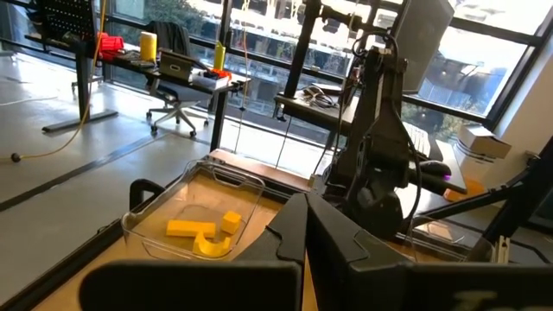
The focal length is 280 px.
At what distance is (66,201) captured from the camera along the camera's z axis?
5.794 feet

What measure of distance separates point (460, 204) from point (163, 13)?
12.725 feet

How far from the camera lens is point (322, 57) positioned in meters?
3.16

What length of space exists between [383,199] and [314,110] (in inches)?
29.60

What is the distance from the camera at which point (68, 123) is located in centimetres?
264.7

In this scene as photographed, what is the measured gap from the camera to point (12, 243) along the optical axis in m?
1.42

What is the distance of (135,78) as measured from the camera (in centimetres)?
368.7

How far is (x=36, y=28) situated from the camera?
2.08m

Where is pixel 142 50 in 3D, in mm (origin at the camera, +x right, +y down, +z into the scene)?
(-1080, -848, 2184)

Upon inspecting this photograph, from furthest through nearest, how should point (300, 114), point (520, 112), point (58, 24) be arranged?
1. point (520, 112)
2. point (58, 24)
3. point (300, 114)

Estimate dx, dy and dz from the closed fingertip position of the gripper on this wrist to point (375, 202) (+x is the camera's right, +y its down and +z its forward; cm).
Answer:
(13.9, 5.0, 32.3)

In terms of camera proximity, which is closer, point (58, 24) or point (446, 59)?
point (58, 24)

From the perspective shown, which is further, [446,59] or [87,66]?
[446,59]

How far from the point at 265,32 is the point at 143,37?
1560 millimetres

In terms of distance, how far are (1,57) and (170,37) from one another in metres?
2.73

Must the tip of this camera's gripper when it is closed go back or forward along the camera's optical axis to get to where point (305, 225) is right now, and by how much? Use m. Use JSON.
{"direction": "back", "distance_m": 0.030}

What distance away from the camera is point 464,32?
3.02 metres

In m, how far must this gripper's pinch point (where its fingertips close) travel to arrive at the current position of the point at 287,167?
2.67

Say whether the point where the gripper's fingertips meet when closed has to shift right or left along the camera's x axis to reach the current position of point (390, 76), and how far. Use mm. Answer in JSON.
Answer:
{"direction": "right", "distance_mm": 208}

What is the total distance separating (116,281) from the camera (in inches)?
1.38

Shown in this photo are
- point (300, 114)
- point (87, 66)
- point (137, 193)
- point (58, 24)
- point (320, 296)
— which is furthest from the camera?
point (87, 66)

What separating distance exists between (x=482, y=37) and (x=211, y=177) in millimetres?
3557

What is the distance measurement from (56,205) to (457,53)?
3.95 metres

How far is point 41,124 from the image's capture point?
8.389 feet

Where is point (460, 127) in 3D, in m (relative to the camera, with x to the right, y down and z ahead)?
(2.167, -0.368, 3.314)

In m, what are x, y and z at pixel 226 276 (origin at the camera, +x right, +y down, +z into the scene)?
(-0.007, 0.015, 0.035)

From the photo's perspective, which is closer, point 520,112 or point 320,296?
point 320,296
